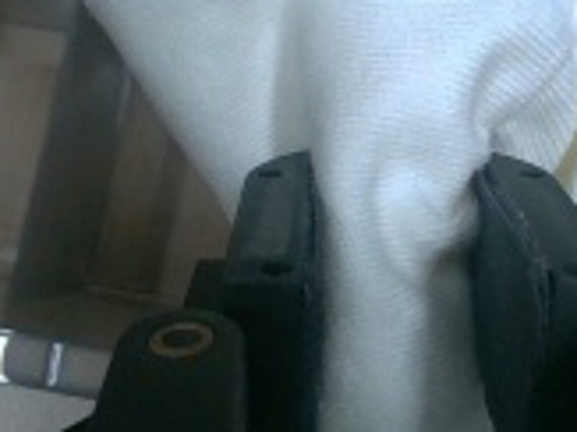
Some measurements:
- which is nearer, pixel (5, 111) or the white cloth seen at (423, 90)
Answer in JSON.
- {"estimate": "white cloth seen at (423, 90)"}
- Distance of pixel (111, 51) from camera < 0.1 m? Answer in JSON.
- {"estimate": false}
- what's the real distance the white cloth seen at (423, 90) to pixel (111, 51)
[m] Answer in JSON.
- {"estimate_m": 0.119}
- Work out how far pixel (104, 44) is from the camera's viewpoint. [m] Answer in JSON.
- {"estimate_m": 0.188}
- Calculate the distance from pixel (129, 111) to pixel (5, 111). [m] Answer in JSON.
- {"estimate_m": 0.035}
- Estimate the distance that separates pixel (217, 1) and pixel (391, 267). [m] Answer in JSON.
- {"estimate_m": 0.049}
